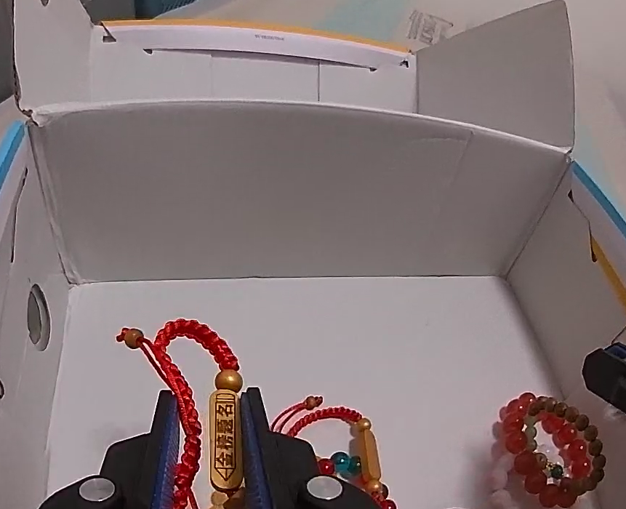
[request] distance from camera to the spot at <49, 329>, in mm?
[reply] 201 mm.
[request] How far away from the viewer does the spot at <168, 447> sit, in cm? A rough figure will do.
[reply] Close to 8 cm.
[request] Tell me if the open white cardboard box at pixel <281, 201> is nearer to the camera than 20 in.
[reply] Yes.
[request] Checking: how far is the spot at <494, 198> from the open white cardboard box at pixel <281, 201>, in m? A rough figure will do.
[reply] They're about 0.15 m apart.
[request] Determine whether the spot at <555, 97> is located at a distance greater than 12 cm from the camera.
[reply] Yes.
